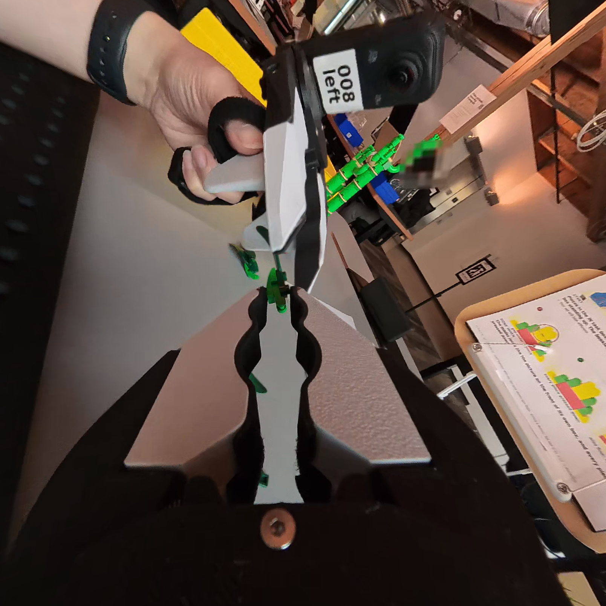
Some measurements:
> Point (108,219) is how far from the camera (inches)?
9.3 inches
> quick q: point (591,339) farther from cam than point (355,37)?
yes
> Between point (64,84) and point (146,315), what's closest to the camera?
point (146,315)
> What's the depth to point (313,455) (inches)?
2.8 inches
> How far off is point (326,122) from whoever took this picture (inches)?
128.5 inches
> Can you measure point (355,37) to point (313,455) (inches)?
9.6 inches
